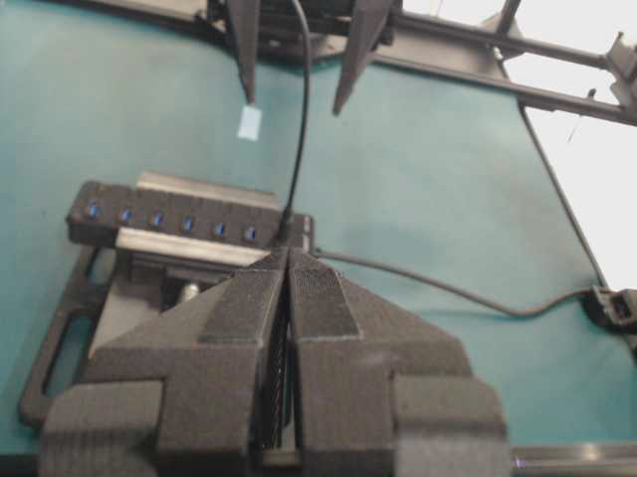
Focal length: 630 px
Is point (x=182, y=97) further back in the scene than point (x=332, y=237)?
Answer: Yes
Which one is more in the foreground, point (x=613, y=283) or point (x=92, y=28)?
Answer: Point (x=613, y=283)
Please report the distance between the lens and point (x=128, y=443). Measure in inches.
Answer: Roughly 2.7 in
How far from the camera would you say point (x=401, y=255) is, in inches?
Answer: Roughly 21.1 in
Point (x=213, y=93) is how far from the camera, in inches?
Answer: Roughly 26.4 in
